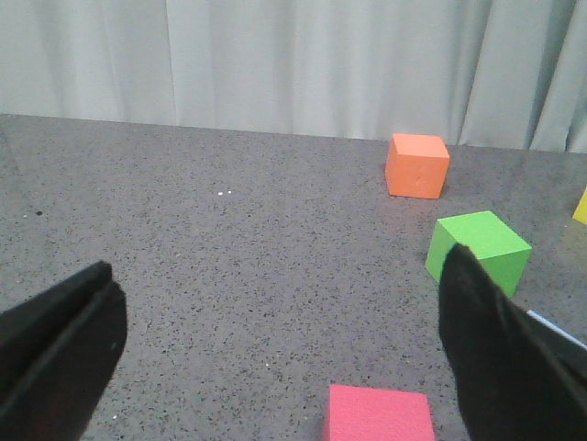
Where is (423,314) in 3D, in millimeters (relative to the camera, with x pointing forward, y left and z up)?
(413, -118, -104)

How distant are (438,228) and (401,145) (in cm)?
16.2

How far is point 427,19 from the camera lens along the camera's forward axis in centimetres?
61.0

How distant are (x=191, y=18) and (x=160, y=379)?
1.573 ft

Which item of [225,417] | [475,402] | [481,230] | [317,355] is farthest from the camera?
[481,230]

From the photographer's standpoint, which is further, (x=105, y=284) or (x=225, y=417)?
(x=225, y=417)

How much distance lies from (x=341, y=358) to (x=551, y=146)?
535mm

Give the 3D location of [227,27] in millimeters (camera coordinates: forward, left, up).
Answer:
(629, 92, 240)

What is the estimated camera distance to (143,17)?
63.0cm

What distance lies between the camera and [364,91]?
67.2 cm

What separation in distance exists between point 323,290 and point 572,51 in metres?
0.485

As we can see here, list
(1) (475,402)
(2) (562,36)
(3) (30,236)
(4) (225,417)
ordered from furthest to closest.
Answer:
(2) (562,36), (3) (30,236), (4) (225,417), (1) (475,402)

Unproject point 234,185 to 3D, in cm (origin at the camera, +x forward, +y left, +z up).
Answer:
(58.1, 7.8, 1.9)

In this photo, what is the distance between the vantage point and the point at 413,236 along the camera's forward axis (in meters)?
0.509

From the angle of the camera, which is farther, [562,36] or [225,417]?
[562,36]

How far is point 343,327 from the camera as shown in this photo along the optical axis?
397 millimetres

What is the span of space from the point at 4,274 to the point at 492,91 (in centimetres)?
64.1

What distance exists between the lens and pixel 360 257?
0.474m

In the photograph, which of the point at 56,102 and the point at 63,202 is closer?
the point at 63,202

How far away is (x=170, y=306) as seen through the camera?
0.408 m

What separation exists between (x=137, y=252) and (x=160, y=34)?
339mm

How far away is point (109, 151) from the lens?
0.638m

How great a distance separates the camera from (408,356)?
0.374m
